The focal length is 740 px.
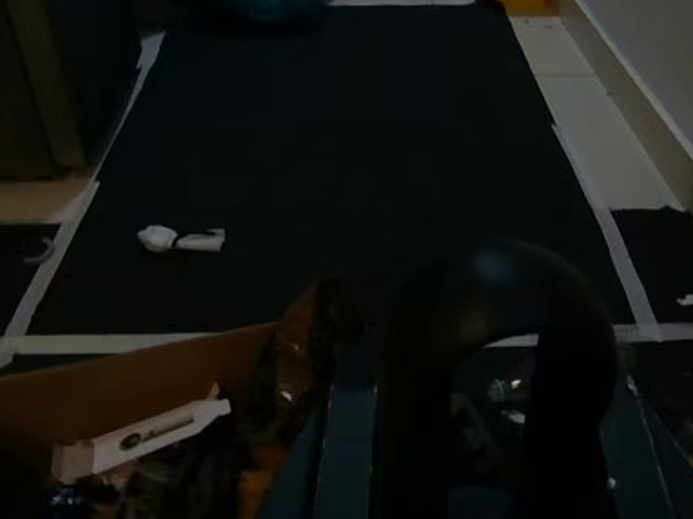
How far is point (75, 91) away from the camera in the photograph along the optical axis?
1293mm

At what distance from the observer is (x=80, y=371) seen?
81.4cm

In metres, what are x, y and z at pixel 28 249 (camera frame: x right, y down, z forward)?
(-0.513, -0.019, 1.229)

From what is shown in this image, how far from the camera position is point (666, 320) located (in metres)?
1.064

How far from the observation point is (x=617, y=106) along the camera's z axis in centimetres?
155.9

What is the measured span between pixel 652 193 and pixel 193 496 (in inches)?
37.82

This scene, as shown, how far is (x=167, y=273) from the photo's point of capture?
117.0 cm

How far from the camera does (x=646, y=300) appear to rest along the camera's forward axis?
1096 mm

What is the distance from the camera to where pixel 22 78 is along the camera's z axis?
4.037ft

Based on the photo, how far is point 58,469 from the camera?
0.830 meters

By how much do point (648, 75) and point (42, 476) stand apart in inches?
49.27

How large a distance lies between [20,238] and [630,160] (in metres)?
1.111

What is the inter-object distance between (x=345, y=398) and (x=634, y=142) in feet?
4.964

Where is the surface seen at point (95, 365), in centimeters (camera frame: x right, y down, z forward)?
(-26.7, 11.1, 81.8)

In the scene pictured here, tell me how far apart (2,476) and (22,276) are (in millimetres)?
410

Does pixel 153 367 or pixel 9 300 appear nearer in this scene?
pixel 153 367

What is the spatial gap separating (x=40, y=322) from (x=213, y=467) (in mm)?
456

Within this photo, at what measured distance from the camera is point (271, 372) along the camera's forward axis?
0.804 metres

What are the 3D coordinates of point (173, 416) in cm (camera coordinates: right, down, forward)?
(-18.7, 16.8, 83.1)
